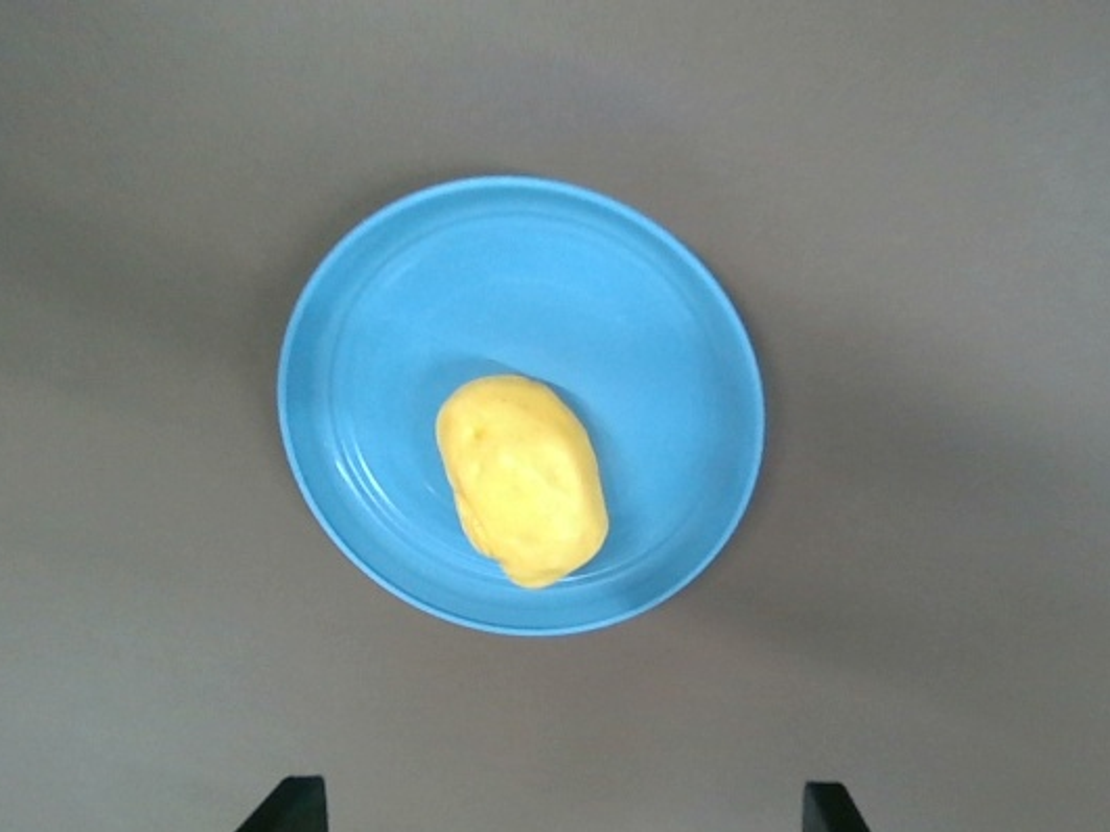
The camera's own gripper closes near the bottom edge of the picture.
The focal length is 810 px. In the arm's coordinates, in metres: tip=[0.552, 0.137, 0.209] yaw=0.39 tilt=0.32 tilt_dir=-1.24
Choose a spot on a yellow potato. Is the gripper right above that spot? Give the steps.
Yellow potato: at (521, 465)
Going straight down, the gripper lands at: (603, 447)
Error right in the picture ≈ -0.030 m
Error up in the picture ≈ 0.006 m (measured in the arm's xy plane; from this camera angle, the point appears below the landing spot)
Picture right, in the arm's axes = (cos(yaw), sin(yaw)) = (cos(0.39), sin(0.39)) = (0.925, 0.380)
Picture up, in the arm's axes = (-sin(yaw), cos(yaw)) = (-0.380, 0.925)
Move = error right * picture right + error up * picture up = -0.030 * (0.925, 0.380) + 0.006 * (-0.380, 0.925) = (-0.030, -0.006) m
Target = tip + move = (0.552, 0.137) + (-0.030, -0.006) = (0.522, 0.131) m
Distance to move = sqrt((-0.030)^2 + (-0.006)^2) = 0.031 m
Lined up (within 0.02 m)? 0.031 >= 0.02, so no
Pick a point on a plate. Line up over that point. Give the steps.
Plate: at (534, 276)
Going straight down, the gripper lands at: (603, 447)
Error right in the picture ≈ -0.026 m
Error up in the picture ≈ 0.070 m
Picture right, in the arm's axes = (cos(yaw), sin(yaw)) = (cos(0.39), sin(0.39)) = (0.925, 0.380)
Picture up, in the arm's axes = (-sin(yaw), cos(yaw)) = (-0.380, 0.925)
Move = error right * picture right + error up * picture up = -0.026 * (0.925, 0.380) + 0.070 * (-0.380, 0.925) = (-0.051, 0.055) m
Target = tip + move = (0.552, 0.137) + (-0.051, 0.055) = (0.501, 0.192) m
Distance to move = sqrt((-0.051)^2 + 0.055^2) = 0.075 m
Lined up before the move (within 0.02 m)? 0.075 >= 0.02, so no
